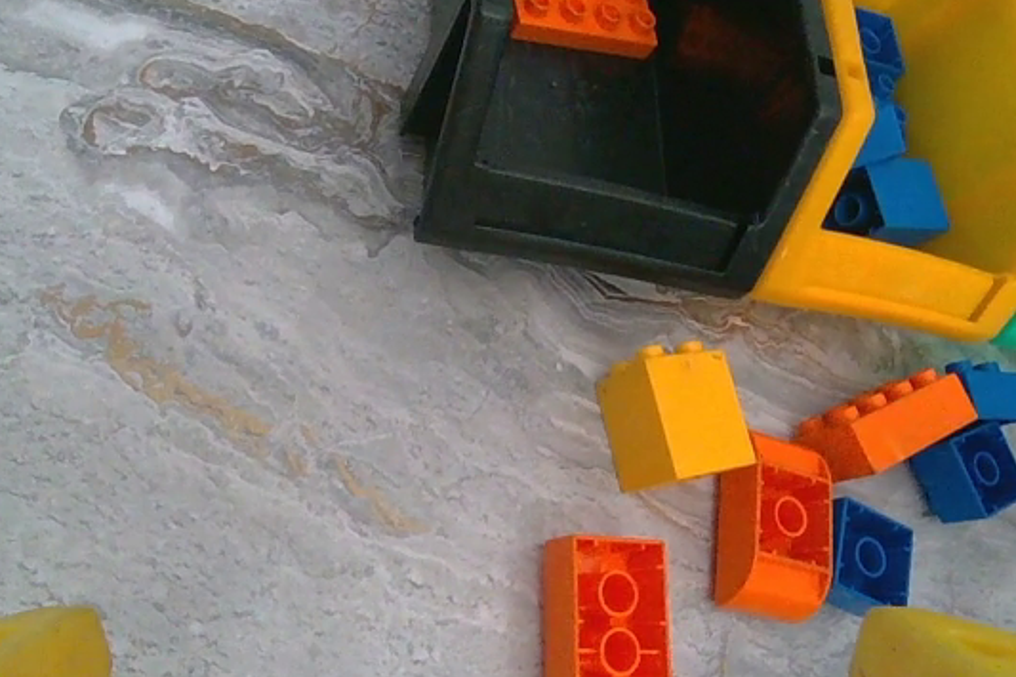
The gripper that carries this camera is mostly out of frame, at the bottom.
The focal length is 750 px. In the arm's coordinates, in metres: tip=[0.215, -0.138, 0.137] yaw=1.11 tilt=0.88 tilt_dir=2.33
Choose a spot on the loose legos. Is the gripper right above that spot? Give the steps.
Loose legos: pixel (609, 655)
Spot straight below the gripper: (303, 649)
Offset right in the image ≈ 0.085 m
Offset up in the image ≈ -0.001 m
Image right, in the arm's axes = (cos(yaw), sin(yaw)) = (cos(1.11), sin(1.11)) = (0.445, 0.896)
Image up, in the arm's axes = (-sin(yaw), cos(yaw)) = (-0.896, 0.445)
Move = offset right · image right + offset up · image up = 0.085 · (0.445, 0.896) + (-0.001) · (-0.896, 0.445) = (0.039, 0.076) m
Target = tip + move = (0.215, -0.138) + (0.039, 0.076) = (0.254, -0.062) m
Length of the move = √(0.039² + 0.076²) = 0.085 m
Lined up (within 0.02 m)? 0.085 ≥ 0.02, so no
